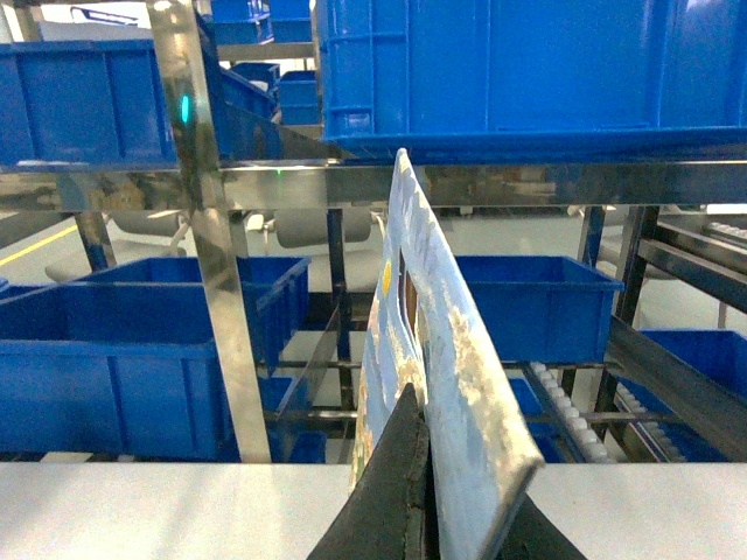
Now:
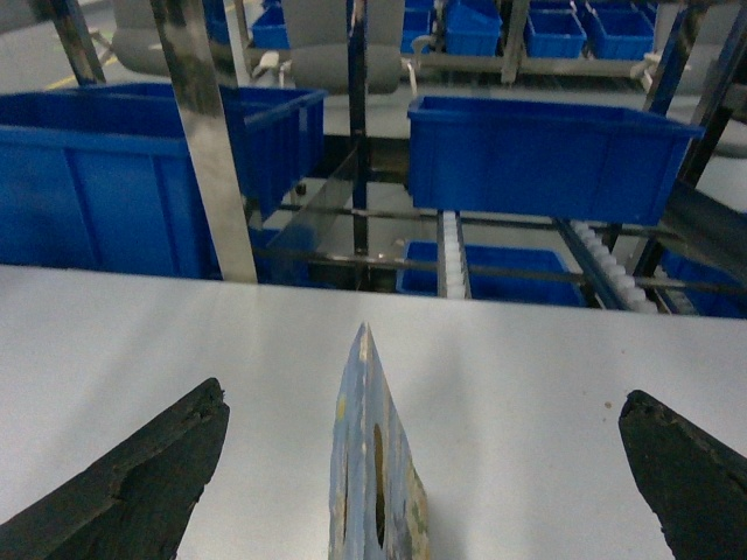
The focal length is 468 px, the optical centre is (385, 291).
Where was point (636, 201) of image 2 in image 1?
[582, 342]
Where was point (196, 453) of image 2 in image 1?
on the gripper
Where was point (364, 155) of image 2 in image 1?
[345, 308]
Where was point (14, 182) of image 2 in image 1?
[59, 383]
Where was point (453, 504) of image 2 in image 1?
out of view
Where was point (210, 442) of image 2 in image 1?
on the gripper
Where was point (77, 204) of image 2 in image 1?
[112, 399]
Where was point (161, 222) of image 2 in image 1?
[184, 409]
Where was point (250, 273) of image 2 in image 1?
[264, 453]
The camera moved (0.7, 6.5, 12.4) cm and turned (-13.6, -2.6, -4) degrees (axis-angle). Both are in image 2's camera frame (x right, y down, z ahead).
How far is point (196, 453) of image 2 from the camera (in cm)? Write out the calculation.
Match in image 1: it moves with the camera, so can't triangulate
Estimated depth ≈ 8.6 cm
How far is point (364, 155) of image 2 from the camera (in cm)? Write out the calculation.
Match in image 1: (345, 308)
Lens distortion: small
Without the rotation = (345, 308) rotated by (13.6, 2.6, 4) degrees = (369, 194)
Shift in y = 194 − 155 = 39 px
Pixels from centre = 194 − 291 = -97 px
Depth = (focal length × move down − pixels from centre × move ahead) ÷ shift = (468 × 6.5 − (-97) × 12.4) ÷ 39 = (3042 − (-1202.8)) ÷ 39 = 4244.8 ÷ 39 = 108.8 cm
